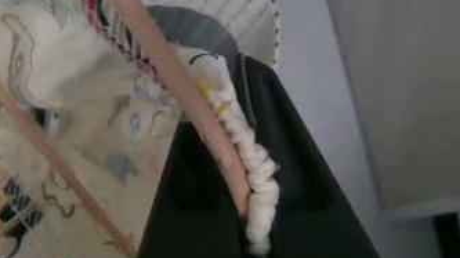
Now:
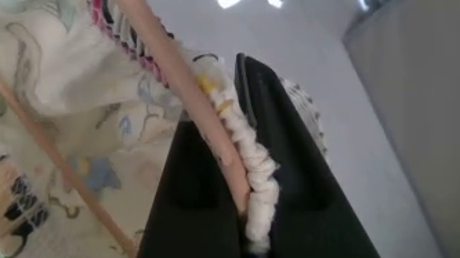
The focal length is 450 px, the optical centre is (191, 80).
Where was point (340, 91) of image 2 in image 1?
[313, 36]
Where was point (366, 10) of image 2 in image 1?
out of view
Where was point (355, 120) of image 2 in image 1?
[322, 65]
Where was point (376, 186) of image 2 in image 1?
[329, 127]
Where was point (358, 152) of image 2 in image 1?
[318, 93]
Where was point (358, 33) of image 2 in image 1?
out of view
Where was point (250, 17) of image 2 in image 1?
out of view
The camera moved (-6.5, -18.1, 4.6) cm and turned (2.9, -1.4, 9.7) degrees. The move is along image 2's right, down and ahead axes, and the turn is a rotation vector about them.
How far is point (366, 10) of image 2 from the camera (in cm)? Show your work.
Same point in image 1: out of view, so can't triangulate
Estimated depth ≈ 168.4 cm
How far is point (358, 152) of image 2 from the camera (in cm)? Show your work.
Same point in image 1: (318, 93)
Lens distortion: small
With the camera's turn undone = (318, 93) rotated by (-2.9, 1.4, -9.7) degrees = (332, 93)
Disparity in y = 93 − 152 = -59 px
Pixels from centre = 93 − 80 = 13 px
Depth = (focal length × move down − pixels from centre × move ahead) ÷ disparity = (450 × (-18.1) − 13 × 4.6) ÷ (-59) = (-8145 − 59.8) ÷ (-59) = -8204.8 ÷ (-59) = 139.1 cm
